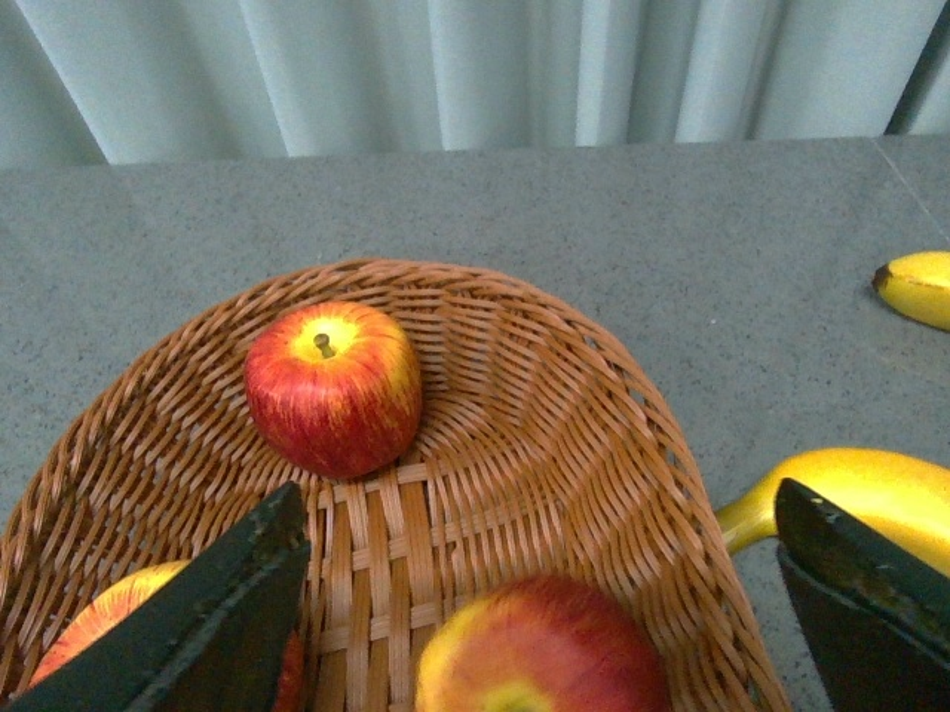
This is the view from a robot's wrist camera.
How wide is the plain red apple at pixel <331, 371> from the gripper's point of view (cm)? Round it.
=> 7 cm
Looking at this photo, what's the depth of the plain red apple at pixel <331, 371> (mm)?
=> 222 mm
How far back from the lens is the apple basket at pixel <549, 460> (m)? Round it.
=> 0.26 m
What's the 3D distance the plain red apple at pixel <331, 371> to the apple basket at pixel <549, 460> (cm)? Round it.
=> 10 cm
